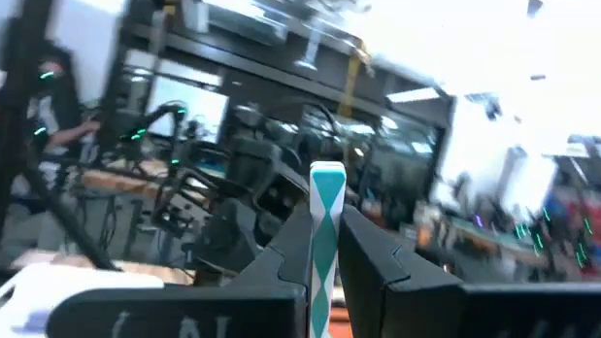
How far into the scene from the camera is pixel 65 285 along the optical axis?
492 mm

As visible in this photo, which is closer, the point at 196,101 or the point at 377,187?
the point at 196,101

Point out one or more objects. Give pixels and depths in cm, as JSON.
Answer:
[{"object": "teal handle", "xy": [327, 238], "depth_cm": 10.1}]

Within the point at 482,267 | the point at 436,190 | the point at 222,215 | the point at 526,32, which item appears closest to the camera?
the point at 222,215

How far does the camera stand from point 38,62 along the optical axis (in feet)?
1.493

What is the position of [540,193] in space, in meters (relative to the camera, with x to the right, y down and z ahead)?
(2.872, 0.297, 3.750)

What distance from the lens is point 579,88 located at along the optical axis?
328.9 cm

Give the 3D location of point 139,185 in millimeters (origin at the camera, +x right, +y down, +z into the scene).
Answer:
(-790, 78, 1539)

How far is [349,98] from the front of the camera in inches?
172.96

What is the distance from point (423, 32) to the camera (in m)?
3.319

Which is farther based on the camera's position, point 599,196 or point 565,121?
point 565,121

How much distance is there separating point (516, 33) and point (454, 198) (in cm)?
215.9

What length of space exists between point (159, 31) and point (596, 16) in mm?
3931

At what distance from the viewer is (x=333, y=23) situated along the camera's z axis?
342.7cm

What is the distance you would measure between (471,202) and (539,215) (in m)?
0.779

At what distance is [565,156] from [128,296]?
15.427ft

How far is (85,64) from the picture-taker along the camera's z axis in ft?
9.387

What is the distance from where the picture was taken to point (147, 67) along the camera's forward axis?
10.454 feet
